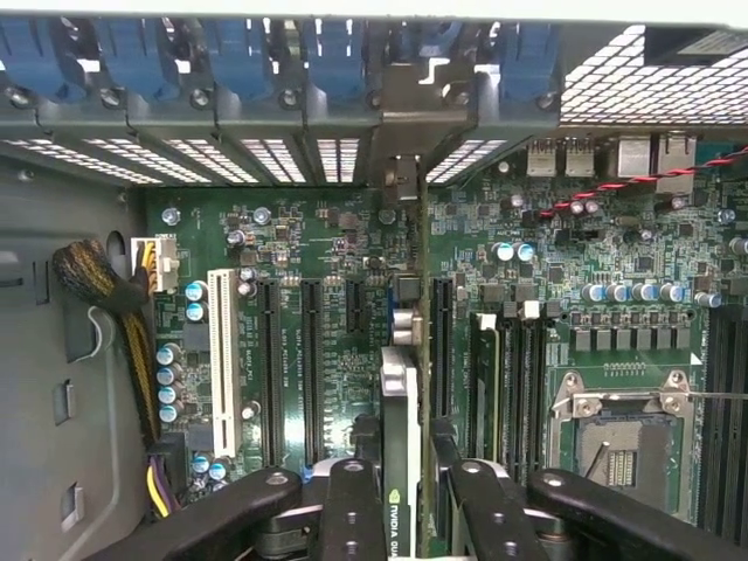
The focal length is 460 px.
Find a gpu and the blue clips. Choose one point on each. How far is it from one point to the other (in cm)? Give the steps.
Gpu: at (400, 457), depth ≈ 13.8 cm
Blue clips: at (327, 47), depth ≈ 9.4 cm
Gap across the image ≈ 10.2 cm
Depth gap = 13.8 - 9.4 = 4.4 cm
Straight-line distance = sqrt(gap across the image^2 + depth gap^2) = sqrt(10.2^2 + 4.4^2) = 11.1 cm
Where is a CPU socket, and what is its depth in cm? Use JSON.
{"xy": [620, 437], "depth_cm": 23.3}
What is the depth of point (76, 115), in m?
0.10
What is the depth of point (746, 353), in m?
0.23
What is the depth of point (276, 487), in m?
0.10
